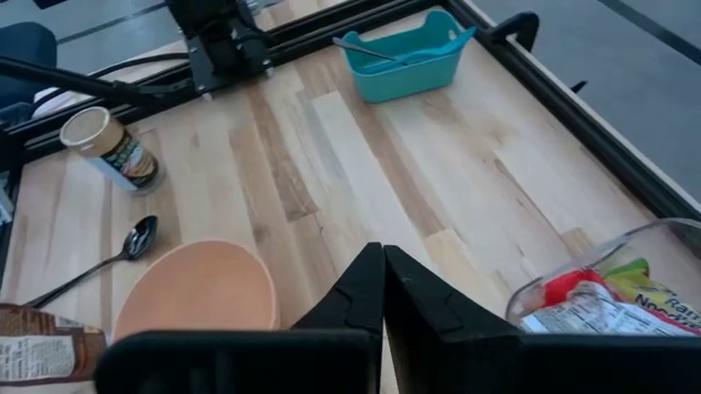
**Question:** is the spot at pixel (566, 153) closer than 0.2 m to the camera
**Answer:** no

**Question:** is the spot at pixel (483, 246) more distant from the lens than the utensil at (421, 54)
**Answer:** no

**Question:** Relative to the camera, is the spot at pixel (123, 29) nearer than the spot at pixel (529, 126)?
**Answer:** no

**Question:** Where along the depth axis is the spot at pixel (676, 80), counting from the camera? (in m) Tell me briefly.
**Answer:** Depth: 1.516 m.

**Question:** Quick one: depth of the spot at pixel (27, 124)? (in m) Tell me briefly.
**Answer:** Close to 0.567 m.

